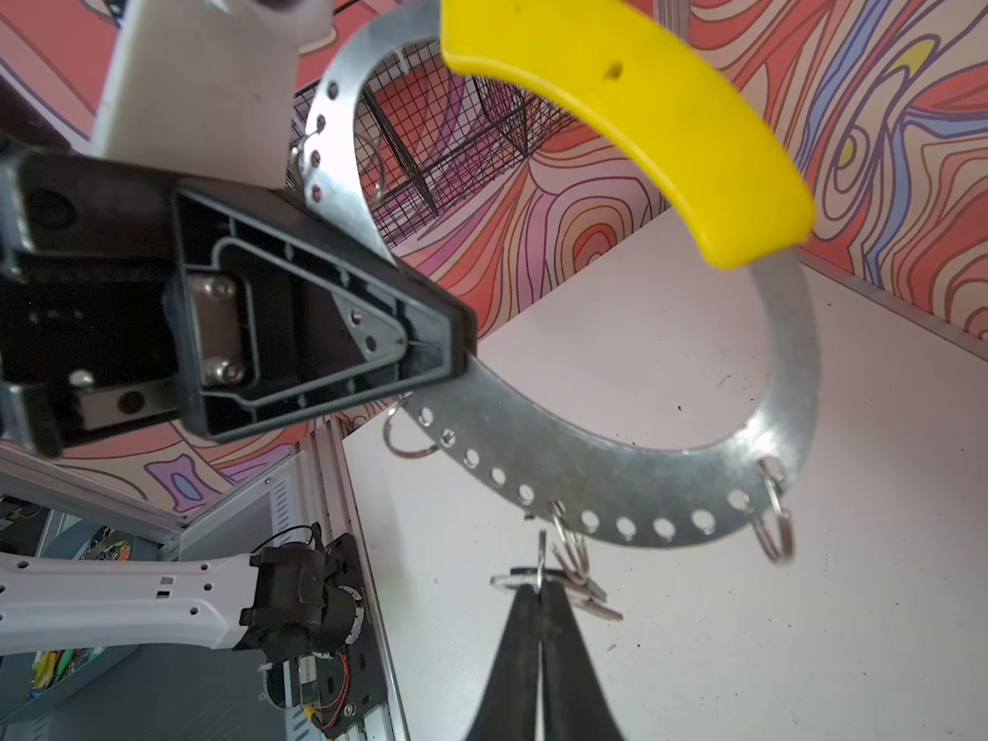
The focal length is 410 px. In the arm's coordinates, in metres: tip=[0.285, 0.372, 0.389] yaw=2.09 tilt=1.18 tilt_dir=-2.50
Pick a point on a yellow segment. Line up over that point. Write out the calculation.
Yellow segment: pixel (588, 52)
Where the gripper would land: (651, 703)
Error right in the image ≈ 0.034 m, after correcting for the viewing angle (in raw pixels, the point is left of the landing spot)
Error up in the image ≈ 0.064 m
Image right, in the arm's axes = (cos(yaw), sin(yaw)) = (cos(2.09), sin(2.09)) = (-0.496, 0.868)
Image up, in the arm's axes = (-sin(yaw), cos(yaw)) = (-0.868, -0.496)
Move = error right × image right + error up × image up = 0.034 × (-0.496, 0.868) + 0.064 × (-0.868, -0.496) = (-0.072, -0.002) m
Target = tip + move = (0.285, 0.372) + (-0.072, -0.002) = (0.213, 0.370) m
Length of the move = √((-0.072)² + (-0.002)²) = 0.072 m
Already lined up (within 0.02 m)? 0.072 ≥ 0.02, so no
